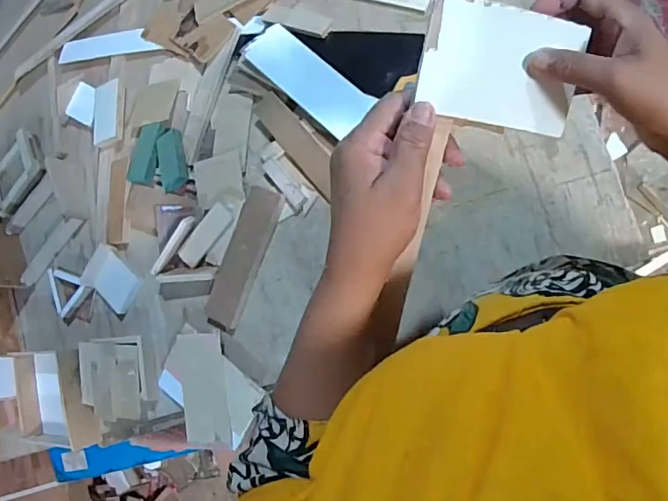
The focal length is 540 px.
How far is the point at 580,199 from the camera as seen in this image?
0.56 metres

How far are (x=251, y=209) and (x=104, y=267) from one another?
0.26m

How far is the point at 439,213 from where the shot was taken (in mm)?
628

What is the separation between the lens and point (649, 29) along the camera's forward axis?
0.850ft

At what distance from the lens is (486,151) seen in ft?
1.99

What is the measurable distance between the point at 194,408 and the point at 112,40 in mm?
612

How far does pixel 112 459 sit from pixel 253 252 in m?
0.99

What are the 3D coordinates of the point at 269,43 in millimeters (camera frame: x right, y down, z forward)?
(-94, -268, 671)

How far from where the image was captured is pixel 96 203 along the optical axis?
78.4 cm

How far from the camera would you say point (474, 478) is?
211mm

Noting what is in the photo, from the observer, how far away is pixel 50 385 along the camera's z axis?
81.6 cm

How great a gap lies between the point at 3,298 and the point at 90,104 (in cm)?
37.5

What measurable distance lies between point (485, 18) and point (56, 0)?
98.1 cm

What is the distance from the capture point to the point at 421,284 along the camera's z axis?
61.3cm

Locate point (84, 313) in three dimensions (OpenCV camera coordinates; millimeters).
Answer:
(-398, 90, 779)

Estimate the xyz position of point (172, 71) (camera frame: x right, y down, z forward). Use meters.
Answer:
(-0.259, -0.272, 0.777)

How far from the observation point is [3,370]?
2.440 ft
